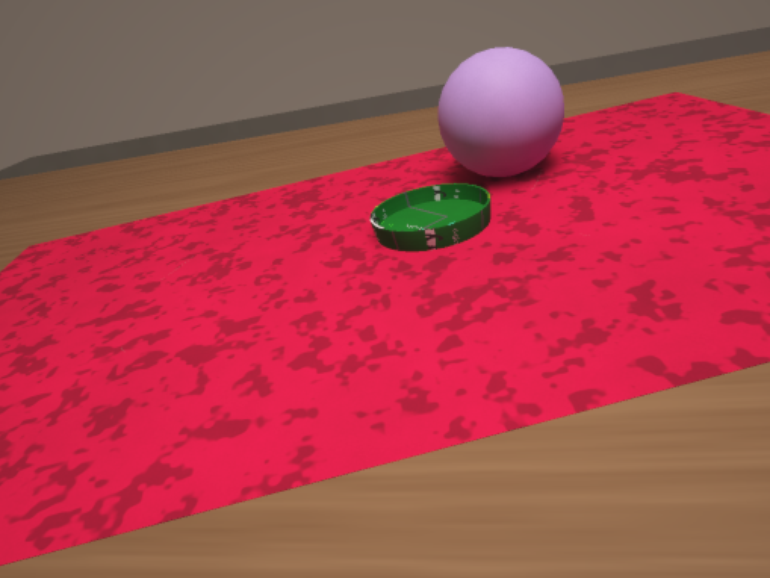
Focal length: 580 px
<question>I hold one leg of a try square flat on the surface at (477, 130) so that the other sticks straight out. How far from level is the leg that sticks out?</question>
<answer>About 1°</answer>
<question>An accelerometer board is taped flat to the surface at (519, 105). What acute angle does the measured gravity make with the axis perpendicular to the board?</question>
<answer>About 74°</answer>
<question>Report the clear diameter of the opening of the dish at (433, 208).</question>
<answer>About 5.9 cm</answer>
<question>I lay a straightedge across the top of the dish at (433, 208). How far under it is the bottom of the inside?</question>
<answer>About 0.8 cm</answer>
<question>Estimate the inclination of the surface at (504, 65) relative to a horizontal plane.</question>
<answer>About 34°</answer>
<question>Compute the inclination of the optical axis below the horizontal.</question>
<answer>About 27°</answer>
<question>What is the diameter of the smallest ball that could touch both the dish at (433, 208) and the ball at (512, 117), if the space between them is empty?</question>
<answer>About 1.7 cm</answer>
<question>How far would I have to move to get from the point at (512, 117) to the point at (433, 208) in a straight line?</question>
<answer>About 6.1 cm</answer>
